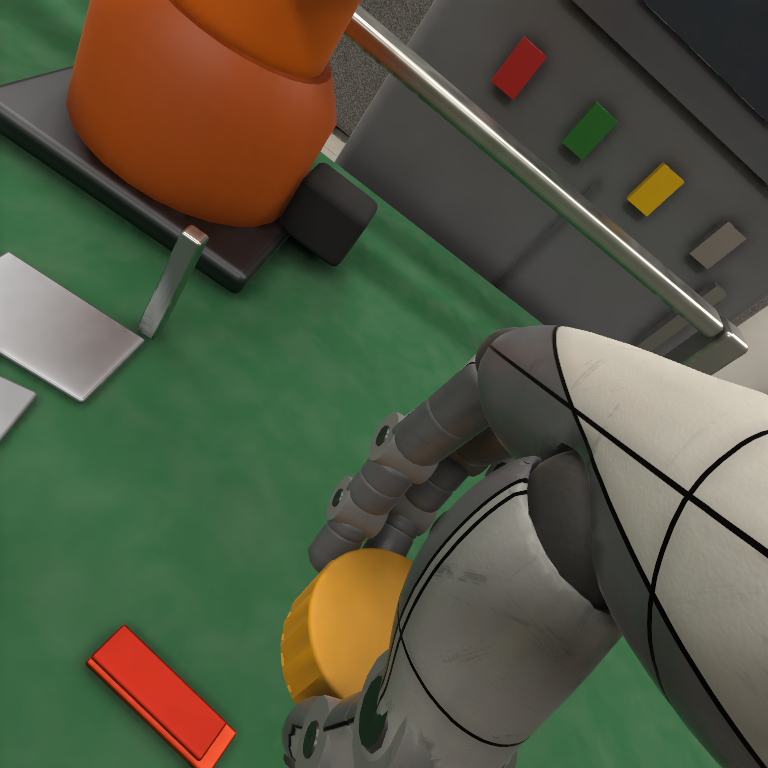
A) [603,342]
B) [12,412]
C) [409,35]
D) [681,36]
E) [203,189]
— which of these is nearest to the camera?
[603,342]

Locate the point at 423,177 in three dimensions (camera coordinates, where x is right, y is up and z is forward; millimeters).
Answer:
(78, 408, 1136)

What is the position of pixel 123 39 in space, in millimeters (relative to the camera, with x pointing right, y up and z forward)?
(-228, 301, 502)

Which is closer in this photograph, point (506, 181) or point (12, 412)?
point (12, 412)

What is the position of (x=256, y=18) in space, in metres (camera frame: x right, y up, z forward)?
(-0.112, 0.320, 0.503)

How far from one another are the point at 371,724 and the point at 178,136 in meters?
0.56

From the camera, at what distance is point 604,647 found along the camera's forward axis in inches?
3.29

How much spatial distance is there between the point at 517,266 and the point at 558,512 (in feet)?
3.85

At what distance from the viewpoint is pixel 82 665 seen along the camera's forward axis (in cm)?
34.3

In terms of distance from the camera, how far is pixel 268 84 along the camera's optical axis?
0.54 m

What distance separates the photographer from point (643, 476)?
71 millimetres

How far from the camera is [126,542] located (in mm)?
399

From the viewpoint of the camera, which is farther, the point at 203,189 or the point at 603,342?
the point at 203,189

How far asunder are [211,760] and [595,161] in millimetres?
1066

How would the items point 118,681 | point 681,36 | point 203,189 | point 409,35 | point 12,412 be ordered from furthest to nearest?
point 409,35 > point 681,36 > point 203,189 > point 12,412 > point 118,681

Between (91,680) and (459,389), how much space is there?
0.32m

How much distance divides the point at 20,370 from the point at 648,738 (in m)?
0.66

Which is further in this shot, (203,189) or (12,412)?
(203,189)

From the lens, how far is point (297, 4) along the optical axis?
50.2 cm

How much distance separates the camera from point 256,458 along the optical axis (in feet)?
1.65

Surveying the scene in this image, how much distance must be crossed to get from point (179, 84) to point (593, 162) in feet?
2.62

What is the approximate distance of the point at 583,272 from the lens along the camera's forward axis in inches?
46.47

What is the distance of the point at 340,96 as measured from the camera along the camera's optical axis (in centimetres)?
298.1
